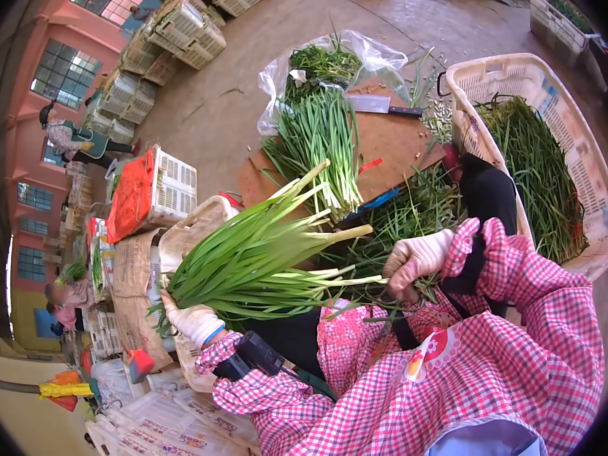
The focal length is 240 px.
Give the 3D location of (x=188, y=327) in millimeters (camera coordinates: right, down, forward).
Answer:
(-165, 145, 286)

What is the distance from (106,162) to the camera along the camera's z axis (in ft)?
6.018

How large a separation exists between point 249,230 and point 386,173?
1.459 feet

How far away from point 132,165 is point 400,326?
1.644 m

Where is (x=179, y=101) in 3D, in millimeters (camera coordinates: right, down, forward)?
(-1248, -1275, 1866)

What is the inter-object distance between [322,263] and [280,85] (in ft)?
2.580

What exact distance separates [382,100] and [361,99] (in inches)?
2.96

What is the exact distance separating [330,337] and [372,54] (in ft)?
3.072

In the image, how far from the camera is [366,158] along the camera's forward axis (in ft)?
1.987

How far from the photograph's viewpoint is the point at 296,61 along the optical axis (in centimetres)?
85.3

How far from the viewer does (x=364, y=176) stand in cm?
59.6

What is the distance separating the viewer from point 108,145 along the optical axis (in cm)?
207.2

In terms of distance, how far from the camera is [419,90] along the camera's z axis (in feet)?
2.764

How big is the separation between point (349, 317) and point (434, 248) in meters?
0.287

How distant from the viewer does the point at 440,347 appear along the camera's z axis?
0.250m

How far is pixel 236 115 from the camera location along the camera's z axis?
1.329 metres

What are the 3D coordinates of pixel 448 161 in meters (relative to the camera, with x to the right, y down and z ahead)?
(0.533, -0.238, 0.716)

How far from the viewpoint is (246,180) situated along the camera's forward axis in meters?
0.786
